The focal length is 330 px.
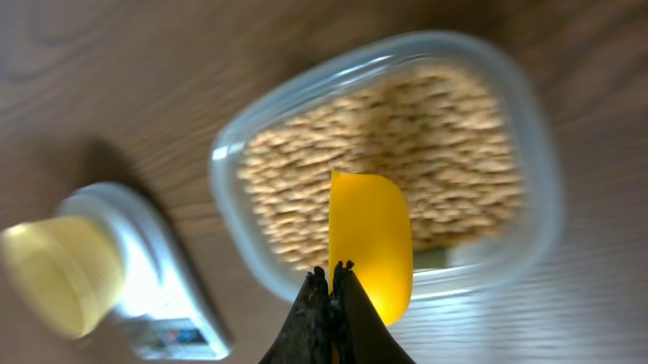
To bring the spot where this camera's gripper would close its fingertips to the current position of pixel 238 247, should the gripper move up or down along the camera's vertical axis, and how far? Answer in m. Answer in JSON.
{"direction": "down", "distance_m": 0.028}

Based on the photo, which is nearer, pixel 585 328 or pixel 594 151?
pixel 594 151

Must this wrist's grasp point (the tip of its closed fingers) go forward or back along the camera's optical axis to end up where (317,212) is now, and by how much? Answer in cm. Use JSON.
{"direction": "forward", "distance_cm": 9.9}

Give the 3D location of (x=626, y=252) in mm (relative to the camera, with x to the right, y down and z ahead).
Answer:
(173, 41, 185)

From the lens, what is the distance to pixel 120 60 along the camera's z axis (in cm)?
29.2

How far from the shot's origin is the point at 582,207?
186 mm

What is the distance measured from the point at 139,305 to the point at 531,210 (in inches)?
14.66

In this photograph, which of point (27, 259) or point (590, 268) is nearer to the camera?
point (590, 268)

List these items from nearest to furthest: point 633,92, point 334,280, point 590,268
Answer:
point 334,280
point 633,92
point 590,268

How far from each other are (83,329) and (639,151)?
17.49 inches

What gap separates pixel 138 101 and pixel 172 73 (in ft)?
0.177

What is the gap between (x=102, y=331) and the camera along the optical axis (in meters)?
0.477

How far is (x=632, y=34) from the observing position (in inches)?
6.13

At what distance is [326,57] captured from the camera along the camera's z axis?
0.713 feet

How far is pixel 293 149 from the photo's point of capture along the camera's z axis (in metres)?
0.190

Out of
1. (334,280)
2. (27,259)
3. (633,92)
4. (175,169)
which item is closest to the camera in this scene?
(334,280)

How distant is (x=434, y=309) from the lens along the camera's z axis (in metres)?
0.247

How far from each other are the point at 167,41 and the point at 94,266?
20.8 centimetres

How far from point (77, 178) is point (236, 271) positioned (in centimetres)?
22.9

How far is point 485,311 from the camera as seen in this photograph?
0.758ft

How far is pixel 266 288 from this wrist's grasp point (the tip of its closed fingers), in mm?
233

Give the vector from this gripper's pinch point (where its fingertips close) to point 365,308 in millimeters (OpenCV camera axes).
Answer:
(10, -7, -24)

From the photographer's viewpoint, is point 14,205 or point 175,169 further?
point 14,205

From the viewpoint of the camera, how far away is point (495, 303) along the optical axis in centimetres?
22.6

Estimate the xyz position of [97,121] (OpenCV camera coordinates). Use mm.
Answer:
(-227, -60, 332)

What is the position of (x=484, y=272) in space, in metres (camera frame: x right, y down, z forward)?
(0.074, 0.042, 0.148)

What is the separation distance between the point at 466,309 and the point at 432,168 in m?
0.128
